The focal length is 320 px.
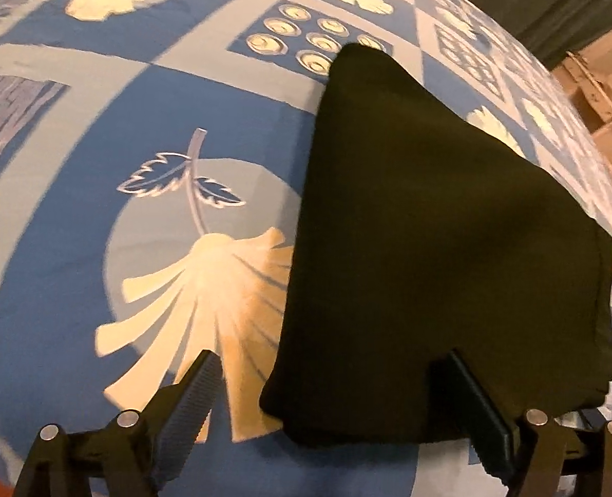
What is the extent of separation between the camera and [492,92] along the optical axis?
0.388 metres

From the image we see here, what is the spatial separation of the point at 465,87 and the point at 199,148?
357 mm

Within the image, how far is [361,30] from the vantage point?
11.96 inches

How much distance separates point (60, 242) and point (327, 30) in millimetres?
306

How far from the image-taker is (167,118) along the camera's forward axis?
16.3 centimetres

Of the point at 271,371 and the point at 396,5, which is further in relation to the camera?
the point at 396,5

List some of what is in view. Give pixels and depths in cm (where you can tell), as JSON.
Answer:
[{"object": "blue patterned bedspread", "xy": [74, 141], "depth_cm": 13.7}, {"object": "black pants", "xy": [438, 244]}]

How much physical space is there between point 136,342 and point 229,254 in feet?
0.188

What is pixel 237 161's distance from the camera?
0.542 feet

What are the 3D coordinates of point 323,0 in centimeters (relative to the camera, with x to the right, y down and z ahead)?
(1.5, -32.2, 31.7)

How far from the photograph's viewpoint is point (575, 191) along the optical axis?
384mm

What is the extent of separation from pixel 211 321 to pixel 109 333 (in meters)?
0.046

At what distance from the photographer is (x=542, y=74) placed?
2.763 feet

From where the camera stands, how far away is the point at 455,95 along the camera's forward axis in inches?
12.27

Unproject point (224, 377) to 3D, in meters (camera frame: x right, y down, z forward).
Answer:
(-0.034, 0.052, 0.118)

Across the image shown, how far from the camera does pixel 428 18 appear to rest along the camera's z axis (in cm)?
45.3

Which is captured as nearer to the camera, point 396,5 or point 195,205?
point 195,205

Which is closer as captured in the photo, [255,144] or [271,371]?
[271,371]
